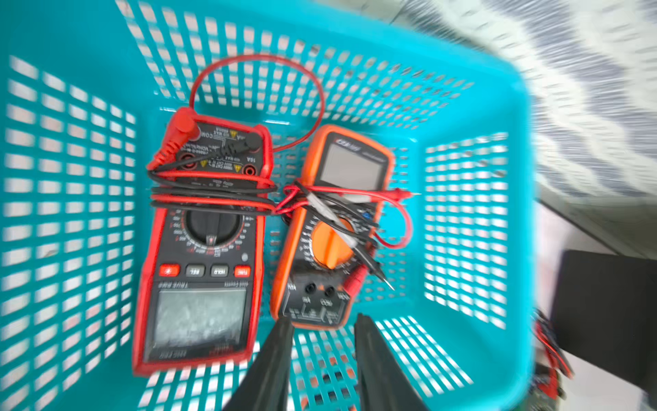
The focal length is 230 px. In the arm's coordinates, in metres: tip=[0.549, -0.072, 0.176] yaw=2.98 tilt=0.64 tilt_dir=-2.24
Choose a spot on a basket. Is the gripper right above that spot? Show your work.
Basket: pixel (520, 213)
Where the gripper would land: (282, 274)
Offset right in the image ≈ 0.190 m
Offset up in the image ≈ 0.047 m
Image right, in the arm's axes = (cos(yaw), sin(yaw)) = (cos(2.98), sin(2.98)) = (-0.987, 0.161)
Image up, in the arm's axes = (-sin(yaw), cos(yaw)) = (-0.161, -0.987)
Move = offset right × image right + offset up × image up = 0.190 × (-0.987, 0.161) + 0.047 × (-0.161, -0.987) = (-0.195, -0.016) m
Goal = tip + move = (0.549, -0.072) + (-0.195, -0.016) = (0.354, -0.088) m
Distance to move = √((-0.195)² + (-0.016)²) = 0.196 m
Lined up (within 0.02 m)? 0.196 ≥ 0.02, so no
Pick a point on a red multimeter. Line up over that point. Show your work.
Red multimeter: pixel (202, 245)
Where the gripper would land: (282, 274)
Offset right in the image ≈ -0.058 m
Offset up in the image ≈ 0.027 m
Image right, in the arm's axes = (cos(yaw), sin(yaw)) = (cos(2.98), sin(2.98)) = (-0.987, 0.161)
Image up, in the arm's axes = (-sin(yaw), cos(yaw)) = (-0.161, -0.987)
Move = offset right × image right + offset up × image up = -0.058 × (-0.987, 0.161) + 0.027 × (-0.161, -0.987) = (0.053, -0.036) m
Goal = tip + move = (0.549, -0.072) + (0.053, -0.036) = (0.602, -0.108) m
Distance to move = √(0.053² + (-0.036)²) = 0.064 m
Lined up before moving (within 0.02 m)? 0.064 ≥ 0.02, so no
